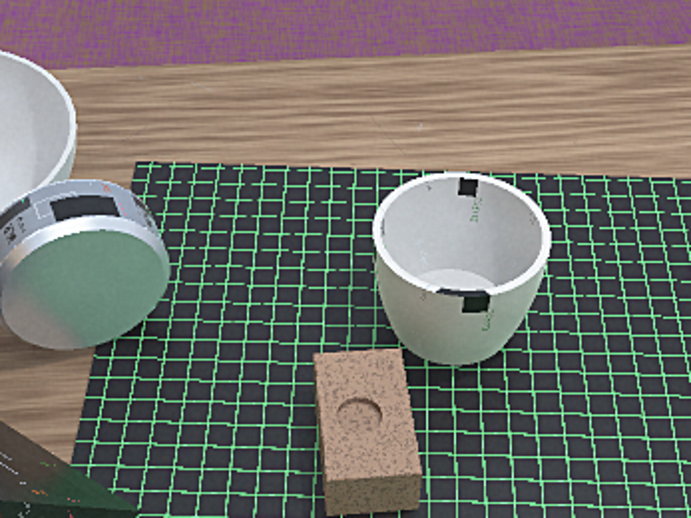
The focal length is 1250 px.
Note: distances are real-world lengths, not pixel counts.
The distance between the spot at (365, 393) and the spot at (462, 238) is 12 cm.
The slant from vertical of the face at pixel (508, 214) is 4°.
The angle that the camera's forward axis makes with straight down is 45°.
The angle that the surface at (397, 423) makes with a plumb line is 90°.
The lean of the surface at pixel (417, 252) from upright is 14°.
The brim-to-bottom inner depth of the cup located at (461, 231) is 6 cm.
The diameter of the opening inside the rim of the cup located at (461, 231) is 8 cm.
